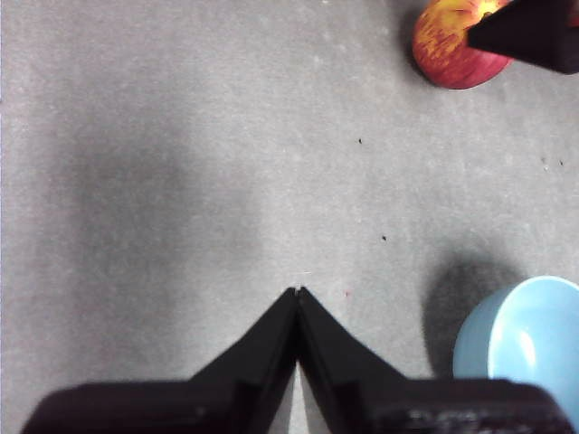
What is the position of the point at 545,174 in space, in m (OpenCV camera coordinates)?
(0.221, -0.039, 0.366)

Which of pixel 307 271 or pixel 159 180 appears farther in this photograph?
pixel 307 271

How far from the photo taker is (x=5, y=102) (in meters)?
0.212

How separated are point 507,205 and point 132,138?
11.27 inches

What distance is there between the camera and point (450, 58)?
302 millimetres

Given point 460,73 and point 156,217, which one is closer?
point 156,217

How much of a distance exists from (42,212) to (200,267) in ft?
0.270

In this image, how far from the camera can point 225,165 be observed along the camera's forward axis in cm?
25.0

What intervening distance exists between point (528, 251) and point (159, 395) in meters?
0.346

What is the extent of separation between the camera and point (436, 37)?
0.993ft

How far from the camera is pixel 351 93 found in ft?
0.994

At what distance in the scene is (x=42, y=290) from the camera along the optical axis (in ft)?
0.648

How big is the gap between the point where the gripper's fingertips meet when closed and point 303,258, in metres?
0.122

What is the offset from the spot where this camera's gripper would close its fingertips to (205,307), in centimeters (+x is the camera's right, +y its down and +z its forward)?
(-4.9, 2.3, 9.2)

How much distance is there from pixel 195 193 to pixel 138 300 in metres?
0.066

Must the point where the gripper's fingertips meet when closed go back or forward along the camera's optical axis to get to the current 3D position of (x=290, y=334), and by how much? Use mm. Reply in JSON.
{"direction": "back", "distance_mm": 28}

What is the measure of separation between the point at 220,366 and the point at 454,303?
0.246 m

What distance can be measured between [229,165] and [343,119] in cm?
9.4

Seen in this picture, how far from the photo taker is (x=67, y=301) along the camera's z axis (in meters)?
0.200

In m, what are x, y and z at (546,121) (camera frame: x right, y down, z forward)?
(0.234, -0.090, 0.386)

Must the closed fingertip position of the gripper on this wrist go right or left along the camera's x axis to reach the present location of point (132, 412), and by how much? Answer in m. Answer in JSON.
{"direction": "left", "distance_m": 0.021}

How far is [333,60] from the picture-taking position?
304mm

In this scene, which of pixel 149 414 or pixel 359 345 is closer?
pixel 149 414

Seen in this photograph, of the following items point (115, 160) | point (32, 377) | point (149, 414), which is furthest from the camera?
point (115, 160)

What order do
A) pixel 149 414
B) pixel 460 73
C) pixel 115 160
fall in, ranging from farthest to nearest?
1. pixel 460 73
2. pixel 115 160
3. pixel 149 414

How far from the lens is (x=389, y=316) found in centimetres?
26.8

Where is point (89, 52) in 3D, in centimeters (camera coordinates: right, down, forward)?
(-11.8, -9.4, 23.5)
